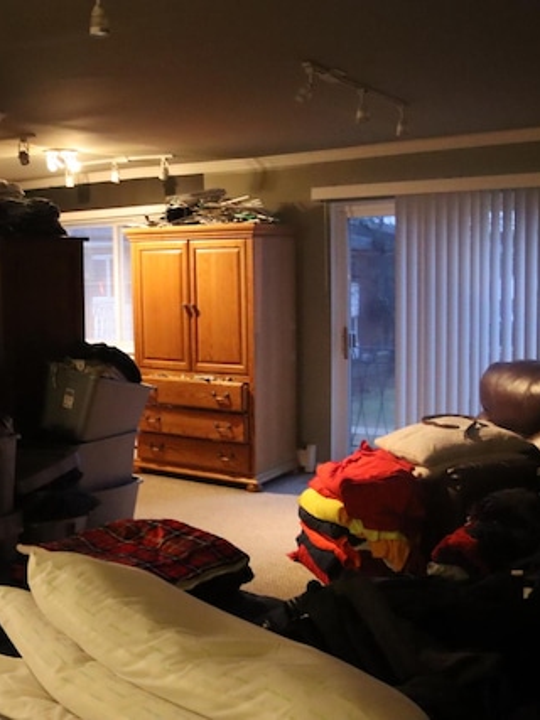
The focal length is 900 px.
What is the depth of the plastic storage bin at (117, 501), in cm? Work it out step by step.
Edges: (88, 526), (139, 478)
Physical span ≈ 35.9 cm
Apparent span = sqrt((139 - 88)^2 + (526 - 478)^2) = 70 px
Depth = focal length * physical span / apparent span = 900 * 35.9 / 70 = 461.6 cm
